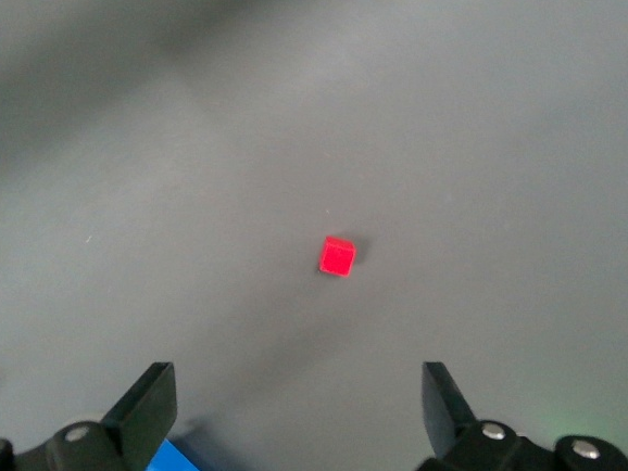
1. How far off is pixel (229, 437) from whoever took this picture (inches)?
23.9 in from the camera.
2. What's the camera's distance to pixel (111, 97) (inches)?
19.0 in, roughly.
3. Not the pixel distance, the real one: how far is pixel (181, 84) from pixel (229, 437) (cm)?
Approximately 48.5 cm.
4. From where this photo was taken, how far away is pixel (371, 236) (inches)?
I'd say 21.1 in.
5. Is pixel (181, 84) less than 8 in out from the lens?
No
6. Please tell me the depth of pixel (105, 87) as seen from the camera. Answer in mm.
Approximately 479 mm.
